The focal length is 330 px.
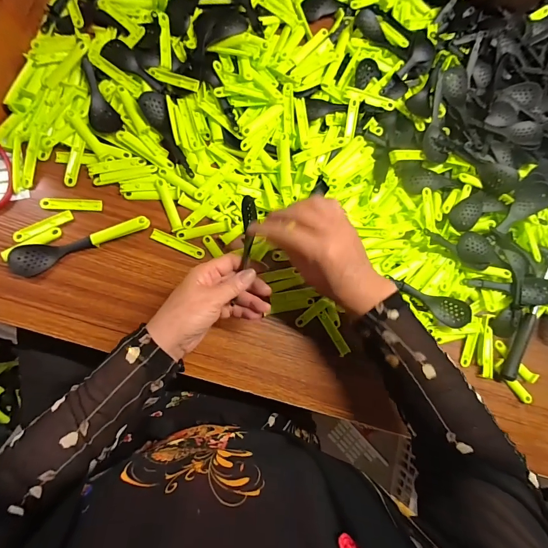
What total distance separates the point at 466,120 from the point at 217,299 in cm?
44.1

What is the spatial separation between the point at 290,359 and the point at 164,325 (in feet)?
0.647

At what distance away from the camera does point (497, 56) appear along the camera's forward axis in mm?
522

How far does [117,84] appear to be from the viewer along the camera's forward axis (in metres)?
0.458

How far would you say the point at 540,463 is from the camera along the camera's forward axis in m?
0.491

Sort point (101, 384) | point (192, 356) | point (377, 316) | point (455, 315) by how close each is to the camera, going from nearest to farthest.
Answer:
point (101, 384) < point (377, 316) < point (192, 356) < point (455, 315)

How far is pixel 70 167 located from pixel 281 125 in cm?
29.7

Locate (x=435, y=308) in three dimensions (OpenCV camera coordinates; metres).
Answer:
(0.234, 0.051, 0.478)

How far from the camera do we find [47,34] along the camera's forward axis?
0.460 meters

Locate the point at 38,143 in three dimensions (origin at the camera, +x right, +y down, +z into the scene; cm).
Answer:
(-31.5, -17.3, 43.1)

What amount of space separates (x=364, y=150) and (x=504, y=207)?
0.222m

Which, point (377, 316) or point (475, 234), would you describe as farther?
point (475, 234)

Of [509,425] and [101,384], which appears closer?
[101,384]

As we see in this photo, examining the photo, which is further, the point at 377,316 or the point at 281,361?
the point at 281,361

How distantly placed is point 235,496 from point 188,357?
0.690 ft

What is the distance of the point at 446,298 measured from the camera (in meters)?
0.483

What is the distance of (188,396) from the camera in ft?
1.600

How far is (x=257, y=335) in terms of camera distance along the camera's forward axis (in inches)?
17.78

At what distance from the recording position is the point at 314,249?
334 millimetres

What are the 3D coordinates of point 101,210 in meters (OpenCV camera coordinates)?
(-0.237, -0.087, 0.445)

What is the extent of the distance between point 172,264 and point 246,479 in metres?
0.287

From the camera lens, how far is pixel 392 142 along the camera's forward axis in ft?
1.578

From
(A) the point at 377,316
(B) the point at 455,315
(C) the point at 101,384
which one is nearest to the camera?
(C) the point at 101,384
